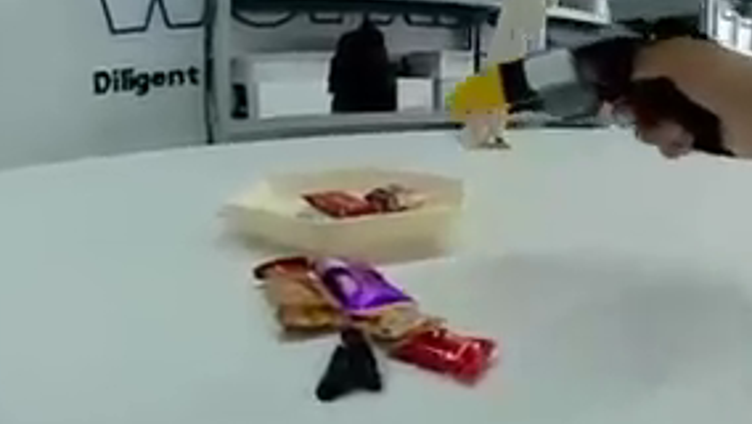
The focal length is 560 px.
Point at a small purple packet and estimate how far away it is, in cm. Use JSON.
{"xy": [358, 290], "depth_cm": 31.1}
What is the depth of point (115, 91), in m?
2.24
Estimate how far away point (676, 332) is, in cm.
28.9
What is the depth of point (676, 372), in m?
0.25
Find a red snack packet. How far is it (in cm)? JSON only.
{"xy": [440, 351], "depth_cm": 25.8}
